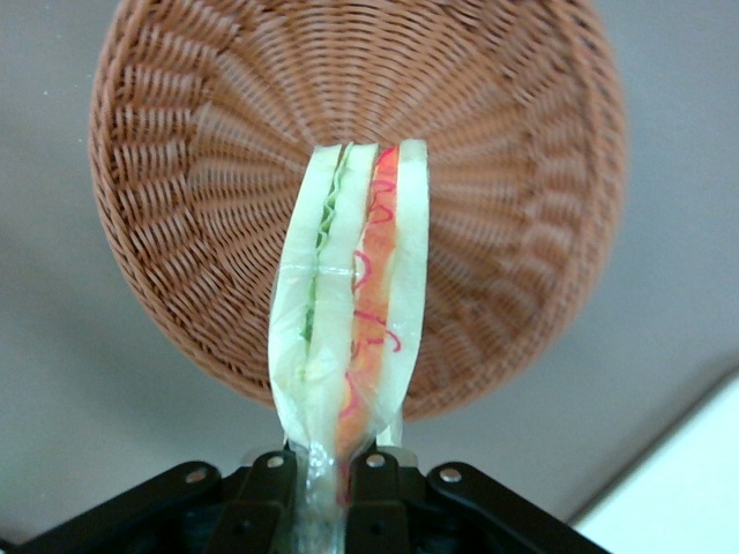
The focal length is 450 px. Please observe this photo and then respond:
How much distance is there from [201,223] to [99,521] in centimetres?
23.8

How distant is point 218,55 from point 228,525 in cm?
26.8

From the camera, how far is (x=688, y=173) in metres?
0.27

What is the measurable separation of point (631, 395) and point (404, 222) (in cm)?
24.9

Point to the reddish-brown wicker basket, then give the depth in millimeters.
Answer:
(207, 174), 294 millimeters

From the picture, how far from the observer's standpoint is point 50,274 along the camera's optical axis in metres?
0.35

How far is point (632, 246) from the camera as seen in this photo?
28.2 centimetres

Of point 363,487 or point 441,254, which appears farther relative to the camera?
point 441,254

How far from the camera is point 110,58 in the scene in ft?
0.79

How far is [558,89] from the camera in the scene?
230 mm

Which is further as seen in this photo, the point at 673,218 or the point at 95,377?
the point at 95,377

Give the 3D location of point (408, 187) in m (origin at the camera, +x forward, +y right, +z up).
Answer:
(0.166, 0.013, 0.035)

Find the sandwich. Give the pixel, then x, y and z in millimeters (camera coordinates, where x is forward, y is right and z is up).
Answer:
(351, 289), at (149, -7, -2)

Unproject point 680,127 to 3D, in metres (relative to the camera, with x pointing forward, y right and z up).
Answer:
(0.260, 0.180, 0.091)

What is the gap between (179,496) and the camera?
10.1 centimetres

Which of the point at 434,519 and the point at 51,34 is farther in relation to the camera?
the point at 51,34

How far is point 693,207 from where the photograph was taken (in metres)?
0.27

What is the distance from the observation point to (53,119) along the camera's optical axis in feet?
1.01

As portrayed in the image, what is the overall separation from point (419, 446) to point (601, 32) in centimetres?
28.8
